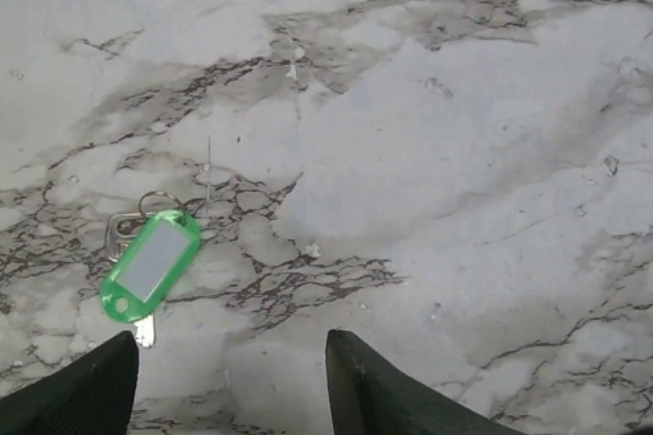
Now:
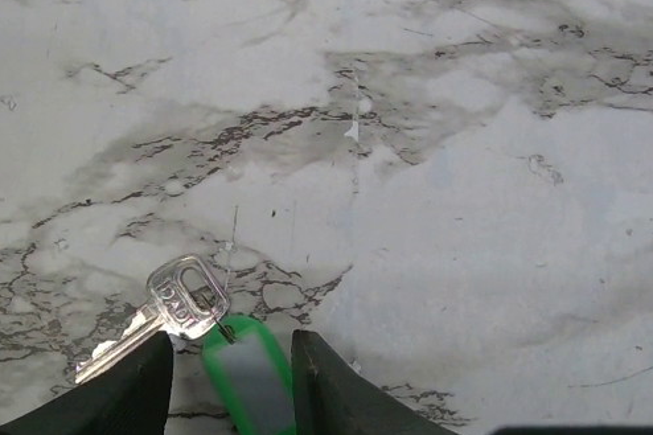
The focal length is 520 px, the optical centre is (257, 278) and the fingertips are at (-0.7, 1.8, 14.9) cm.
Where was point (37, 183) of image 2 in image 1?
[48, 134]
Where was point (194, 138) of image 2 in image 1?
[170, 88]
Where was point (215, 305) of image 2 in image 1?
[201, 213]
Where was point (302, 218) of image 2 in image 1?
[260, 141]
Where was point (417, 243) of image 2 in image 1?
[350, 151]
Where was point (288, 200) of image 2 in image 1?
[249, 128]
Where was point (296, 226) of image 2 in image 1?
[257, 147]
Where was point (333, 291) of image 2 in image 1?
[291, 193]
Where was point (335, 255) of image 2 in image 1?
[289, 166]
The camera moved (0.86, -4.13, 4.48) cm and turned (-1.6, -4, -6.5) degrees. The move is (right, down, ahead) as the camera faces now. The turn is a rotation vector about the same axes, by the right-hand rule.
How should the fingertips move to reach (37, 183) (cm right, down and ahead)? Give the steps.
Same point in image 1: (48, 134)
Lens distortion: small
Corrected for the turn = (48, 134) rotated by (1.6, 4, 6.5) degrees = (105, 101)
Parallax in y = 101 - 183 = -82 px
Pixels from centre = 101 - 278 = -177 px
Depth = (focal length · move down - pixels from centre · move ahead) / parallax = (520 · (-4.13) - (-177) · 4.48) / (-82) = (-2147.6 - (-792.96)) / (-82) = -1354.64 / (-82) = 16.5 cm
Right of the camera = (x - centre x) · depth / focal length = (37 - 257) · 16.5 / 520 = -7.0 cm
Down from the camera = (y - centre y) · depth / focal length = (183 - 278) · 16.5 / 520 = -3.0 cm
From the fingertips = (right, down, depth) - fingertips = (-7.0, -3.0, 16.5) - (-0.7, 1.8, 14.9) = (-6.3, -4.8, 1.6) cm
Between the fingers? no
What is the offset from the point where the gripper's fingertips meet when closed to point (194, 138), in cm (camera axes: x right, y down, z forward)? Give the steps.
Same point in image 1: (170, 88)
Lens distortion: small
Corrected for the turn = (170, 88) rotated by (1.6, 4, 6.5) degrees = (229, 66)
Parallax in y = 66 - 138 = -72 px
Pixels from centre = 66 - 278 = -212 px
Depth = (focal length · move down - pixels from centre · move ahead) / parallax = (520 · (-4.13) - (-212) · 4.48) / (-72) = (-2147.6 - (-949.76)) / (-72) = -1197.84 / (-72) = 16.6 cm
Right of the camera = (x - centre x) · depth / focal length = (194 - 257) · 16.6 / 520 = -2.0 cm
Down from the camera = (y - centre y) · depth / focal length = (138 - 278) · 16.6 / 520 = -4.5 cm
From the fingertips = (right, down, depth) - fingertips = (-2.0, -4.5, 16.6) - (-0.7, 1.8, 14.9) = (-1.3, -6.3, 1.7) cm
Between the fingers? no
